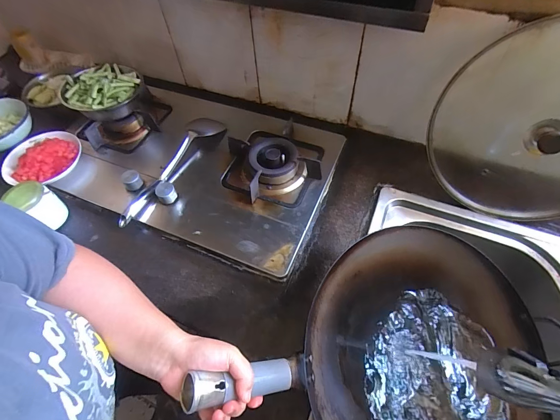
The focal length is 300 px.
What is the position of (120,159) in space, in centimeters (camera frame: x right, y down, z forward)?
(-40.9, -13.1, 77.0)

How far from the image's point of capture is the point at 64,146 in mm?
728

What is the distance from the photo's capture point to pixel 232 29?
2.204 feet

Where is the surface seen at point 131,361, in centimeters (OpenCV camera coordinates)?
(-16.0, 16.4, 32.5)

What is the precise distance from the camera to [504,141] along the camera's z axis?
69.4 centimetres

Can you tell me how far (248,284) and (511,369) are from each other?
0.396 metres

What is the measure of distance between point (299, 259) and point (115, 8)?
0.732 metres

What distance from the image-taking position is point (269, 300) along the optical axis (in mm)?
547

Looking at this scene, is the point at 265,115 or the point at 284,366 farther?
the point at 265,115

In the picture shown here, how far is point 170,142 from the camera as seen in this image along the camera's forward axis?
2.677ft

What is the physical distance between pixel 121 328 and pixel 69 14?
0.995 m

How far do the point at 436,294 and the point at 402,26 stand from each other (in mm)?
468

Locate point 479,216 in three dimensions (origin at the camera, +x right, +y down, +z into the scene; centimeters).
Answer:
(41.5, 1.3, 62.6)

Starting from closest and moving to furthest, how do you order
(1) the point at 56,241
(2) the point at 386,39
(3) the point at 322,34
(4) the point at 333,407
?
(1) the point at 56,241
(4) the point at 333,407
(2) the point at 386,39
(3) the point at 322,34

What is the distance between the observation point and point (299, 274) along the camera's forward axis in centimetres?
58.0

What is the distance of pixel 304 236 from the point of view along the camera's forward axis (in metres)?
0.609

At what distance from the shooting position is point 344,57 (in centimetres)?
64.5

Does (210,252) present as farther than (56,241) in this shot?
Yes

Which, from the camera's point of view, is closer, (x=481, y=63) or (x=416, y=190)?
(x=481, y=63)

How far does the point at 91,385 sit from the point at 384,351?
1.434ft

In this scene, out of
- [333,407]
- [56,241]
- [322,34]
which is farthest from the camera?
[322,34]

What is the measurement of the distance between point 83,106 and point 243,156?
1.247 ft

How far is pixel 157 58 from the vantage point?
828 mm
